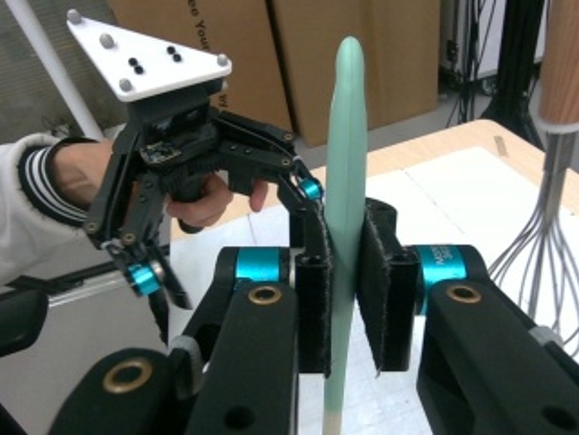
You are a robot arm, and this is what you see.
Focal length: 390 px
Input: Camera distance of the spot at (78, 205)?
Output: The spot at (78, 205) sits about 35.1 cm away.
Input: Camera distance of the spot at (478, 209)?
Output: The spot at (478, 209) sits about 50.6 cm away.
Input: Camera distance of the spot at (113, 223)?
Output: The spot at (113, 223) sits about 21.9 cm away.
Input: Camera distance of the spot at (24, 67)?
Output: The spot at (24, 67) sits about 230.1 cm away.
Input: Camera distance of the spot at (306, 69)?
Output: The spot at (306, 69) sits about 177.8 cm away.
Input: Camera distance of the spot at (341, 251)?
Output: The spot at (341, 251) sits about 9.9 cm away.
